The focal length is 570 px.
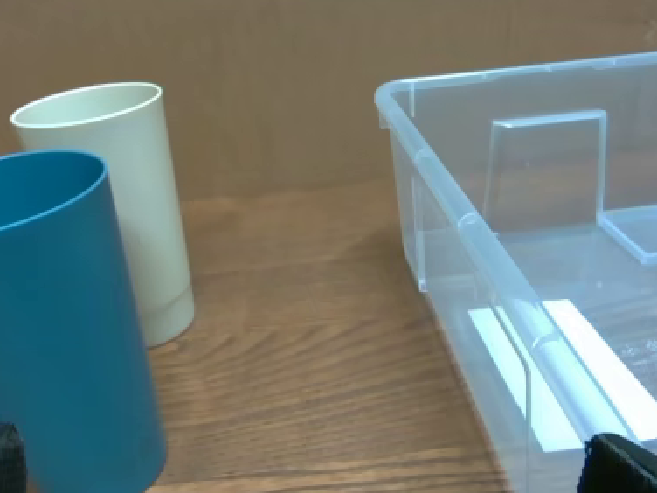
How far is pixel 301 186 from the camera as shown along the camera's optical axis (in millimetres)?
621

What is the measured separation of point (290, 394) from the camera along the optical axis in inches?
13.50

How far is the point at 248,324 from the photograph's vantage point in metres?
0.409

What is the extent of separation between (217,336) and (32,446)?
16.1 cm

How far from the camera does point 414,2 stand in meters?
0.541

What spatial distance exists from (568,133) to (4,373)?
0.410 meters

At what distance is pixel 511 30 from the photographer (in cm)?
56.3

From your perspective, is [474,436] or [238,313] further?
[238,313]

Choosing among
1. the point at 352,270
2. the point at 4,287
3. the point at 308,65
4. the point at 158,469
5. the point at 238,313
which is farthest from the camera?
the point at 308,65

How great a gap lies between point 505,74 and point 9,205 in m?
0.342

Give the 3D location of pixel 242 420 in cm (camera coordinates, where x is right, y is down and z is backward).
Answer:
(-5.1, 10.1, -32.7)

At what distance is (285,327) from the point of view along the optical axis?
1.318 feet

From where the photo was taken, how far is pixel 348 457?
0.981 ft

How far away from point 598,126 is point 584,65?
0.049m

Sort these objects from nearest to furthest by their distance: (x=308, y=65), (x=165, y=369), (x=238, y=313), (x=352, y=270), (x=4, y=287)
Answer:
(x=4, y=287), (x=165, y=369), (x=238, y=313), (x=352, y=270), (x=308, y=65)

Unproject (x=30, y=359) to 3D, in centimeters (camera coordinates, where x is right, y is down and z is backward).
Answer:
(-12.1, 4.6, -22.4)

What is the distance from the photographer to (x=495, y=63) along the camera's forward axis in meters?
0.577

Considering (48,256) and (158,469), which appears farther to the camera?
(158,469)

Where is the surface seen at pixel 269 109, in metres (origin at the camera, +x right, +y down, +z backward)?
(-0.060, -0.139, -0.577)

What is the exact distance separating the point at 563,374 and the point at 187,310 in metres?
0.304

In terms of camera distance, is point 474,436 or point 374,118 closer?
point 474,436

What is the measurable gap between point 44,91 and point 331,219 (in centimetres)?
30.7

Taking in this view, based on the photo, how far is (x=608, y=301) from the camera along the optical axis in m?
0.394
